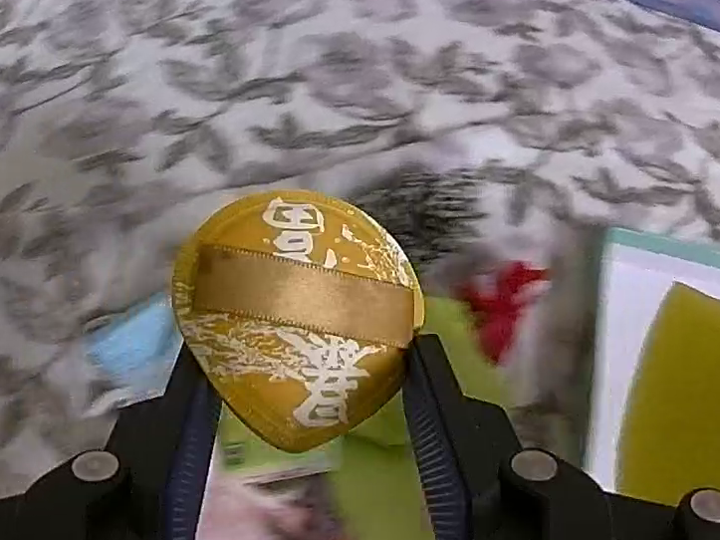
Can I get the width of the round yellow packet at (295, 300)?
I'd put it at 4.6 cm.
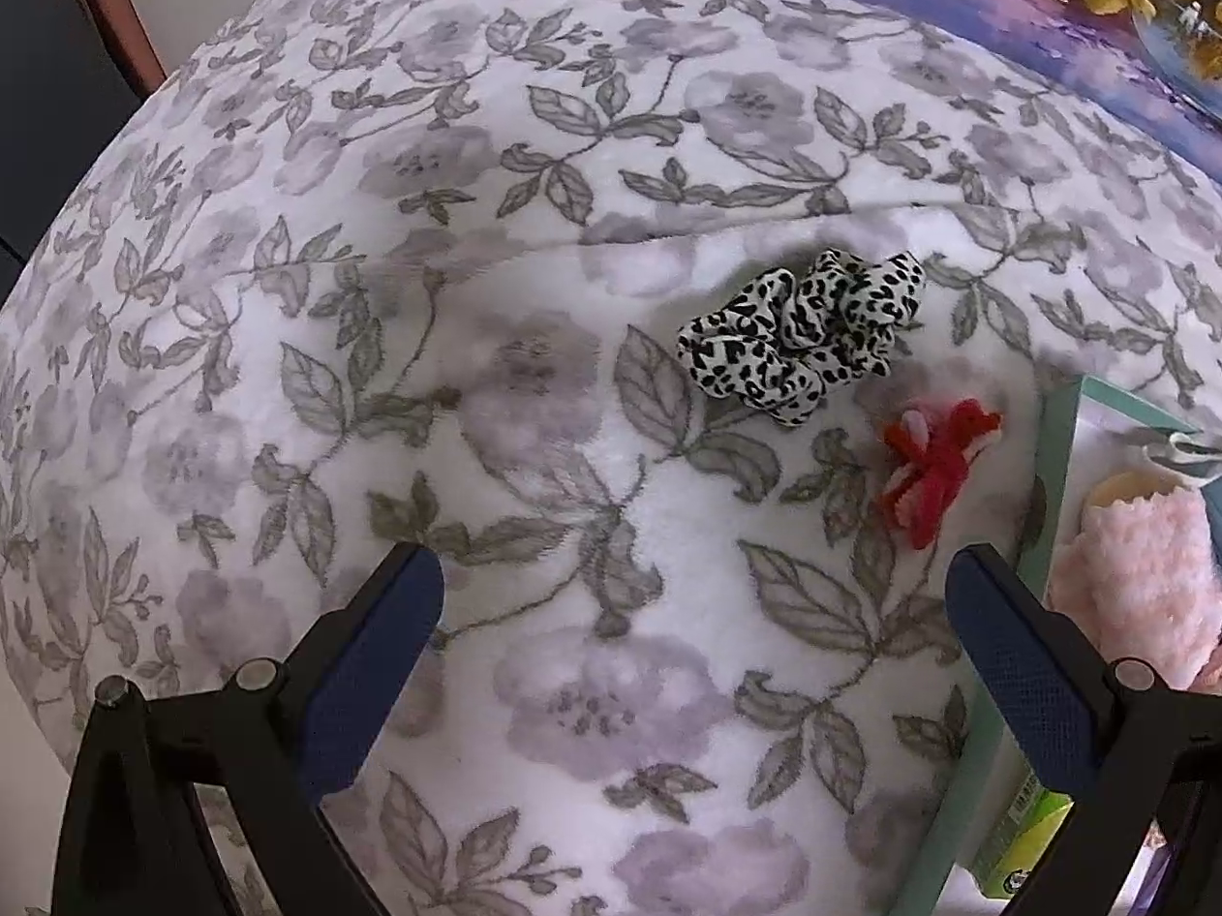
Can I get the width of the black-and-white spotted scrunchie at (787, 339)?
I'd put it at 5.0 cm.
